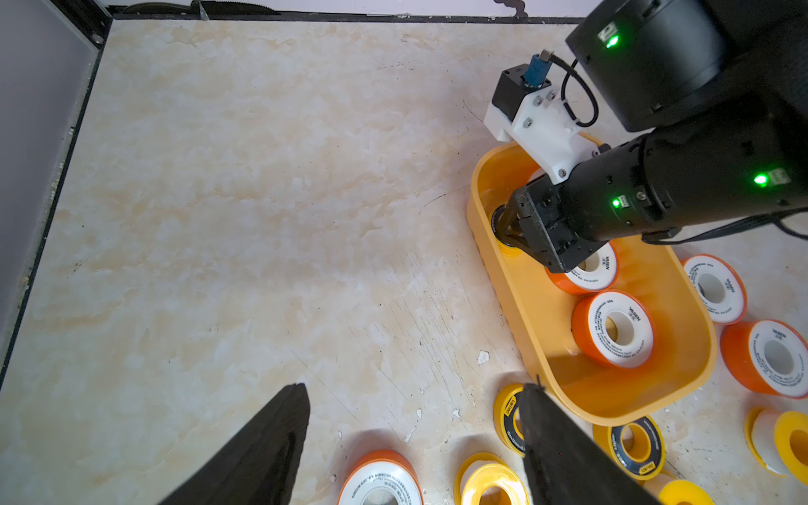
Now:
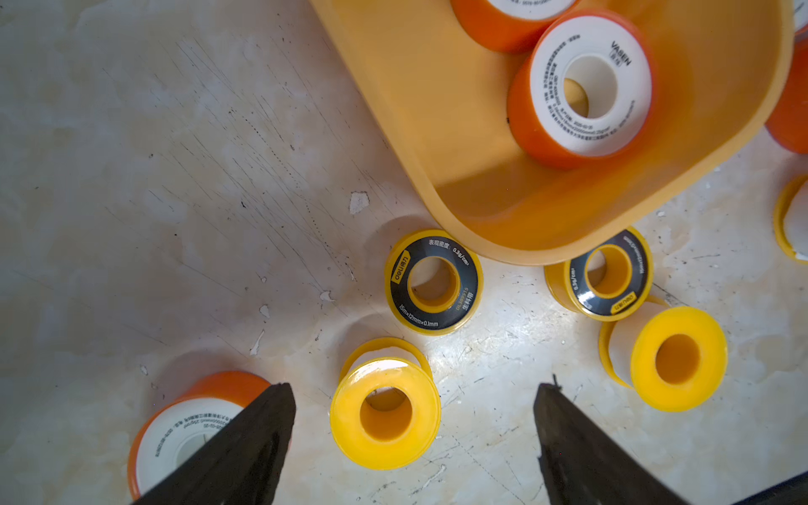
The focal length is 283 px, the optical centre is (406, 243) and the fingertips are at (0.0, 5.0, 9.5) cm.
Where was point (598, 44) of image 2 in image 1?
[622, 307]
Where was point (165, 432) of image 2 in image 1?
[361, 481]
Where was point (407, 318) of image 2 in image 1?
[511, 441]
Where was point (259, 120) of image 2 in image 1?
[438, 299]
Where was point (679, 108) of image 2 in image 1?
[669, 352]
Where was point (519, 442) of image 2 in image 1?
out of view
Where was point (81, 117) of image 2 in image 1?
[351, 278]
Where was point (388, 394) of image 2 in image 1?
[493, 494]
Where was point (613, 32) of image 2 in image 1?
[630, 303]
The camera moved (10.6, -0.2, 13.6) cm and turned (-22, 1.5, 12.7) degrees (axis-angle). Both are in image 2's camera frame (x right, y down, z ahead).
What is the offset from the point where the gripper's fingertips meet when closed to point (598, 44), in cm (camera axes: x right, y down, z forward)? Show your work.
In image 1: (622, 307)
Lens distortion: small, but non-square pixels can throw off triangulation
Depth ≈ 14.3 cm
Right of the camera ≈ 9.7 cm
Down from the camera ≈ -9.4 cm
From the fingertips = (right, down, depth) - fingertips = (9.7, -9.4, 14.3) - (0.0, 5.0, 9.5) = (9.7, -14.4, 4.8) cm
If I closed now, would that point be between the fingertips? no
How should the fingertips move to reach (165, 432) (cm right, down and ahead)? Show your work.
In image 1: (361, 481)
Lens distortion: small
Without the rotation = (361, 481) rotated by (22, -1.5, -12.7) degrees = (396, 340)
Parallax in x = 396 - 165 = 231 px
Pixels from centre = 396 - 406 = -10 px
Depth = (focal length · move right - pixels from centre · move ahead) / parallax = (283 · 10.6 - (-10) · 13.6) / 231 = (2999.8 - (-136)) / 231 = 3135.8 / 231 = 13.6 cm
Right of the camera ≈ -11.6 cm
Down from the camera ≈ 8.6 cm
From the fingertips = (right, down, depth) - fingertips = (-11.6, 8.6, 13.6) - (0.0, 5.0, 9.5) = (-11.6, 3.6, 4.1) cm
If I closed now, would that point be between the fingertips? no
